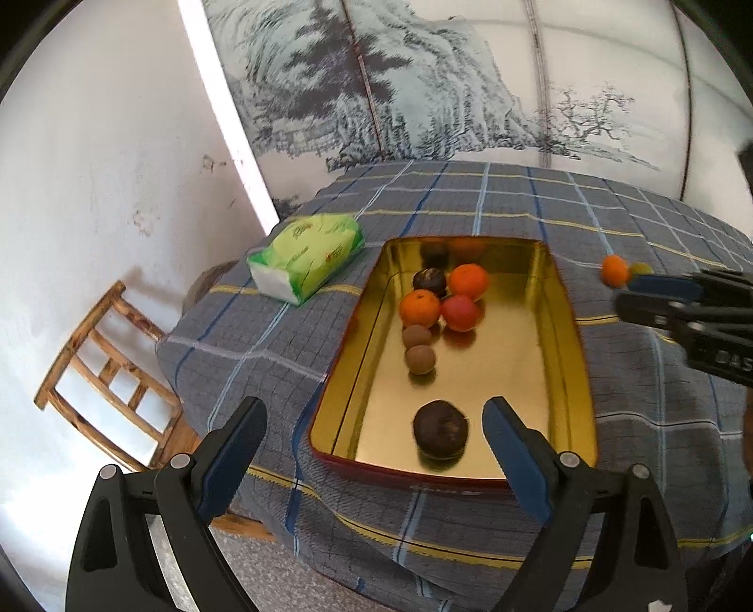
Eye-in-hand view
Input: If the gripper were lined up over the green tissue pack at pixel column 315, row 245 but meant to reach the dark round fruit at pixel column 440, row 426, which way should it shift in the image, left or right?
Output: Right
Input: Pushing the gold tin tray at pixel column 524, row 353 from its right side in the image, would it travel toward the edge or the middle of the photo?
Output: The middle
